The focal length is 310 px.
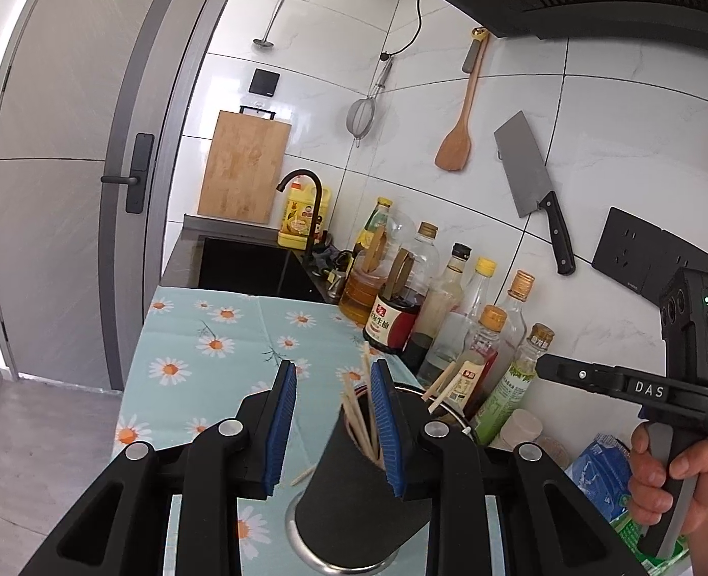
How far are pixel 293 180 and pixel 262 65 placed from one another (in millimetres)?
432

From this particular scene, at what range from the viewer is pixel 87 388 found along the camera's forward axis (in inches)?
41.29

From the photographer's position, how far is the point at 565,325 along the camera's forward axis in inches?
14.76

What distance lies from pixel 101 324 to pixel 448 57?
1.52 metres

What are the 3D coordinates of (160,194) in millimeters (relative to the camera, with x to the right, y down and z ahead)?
(-656, -324, 894)

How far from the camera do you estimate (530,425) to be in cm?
34.4

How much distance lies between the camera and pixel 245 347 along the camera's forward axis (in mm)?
487

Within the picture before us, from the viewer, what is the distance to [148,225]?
92.1cm

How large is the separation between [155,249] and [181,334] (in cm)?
70.6

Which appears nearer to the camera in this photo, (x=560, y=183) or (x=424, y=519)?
(x=424, y=519)

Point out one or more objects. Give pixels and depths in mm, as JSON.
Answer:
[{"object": "daisy tablecloth", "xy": [212, 338], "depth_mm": 475}, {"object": "black utensil holder", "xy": [360, 501], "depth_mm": 166}, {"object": "cleaver", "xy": [533, 185], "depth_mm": 425}, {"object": "sink", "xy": [253, 269], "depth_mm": 1037}, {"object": "wooden spatula", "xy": [459, 139], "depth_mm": 583}]

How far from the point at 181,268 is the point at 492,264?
0.66 metres

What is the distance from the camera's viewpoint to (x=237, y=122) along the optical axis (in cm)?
87.4

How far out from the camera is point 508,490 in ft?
0.21

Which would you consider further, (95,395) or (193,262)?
(95,395)

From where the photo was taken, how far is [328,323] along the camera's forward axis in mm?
659

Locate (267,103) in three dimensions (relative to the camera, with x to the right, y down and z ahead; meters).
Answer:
(-0.278, -0.617, 0.893)

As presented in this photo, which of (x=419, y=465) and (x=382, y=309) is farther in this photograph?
(x=382, y=309)
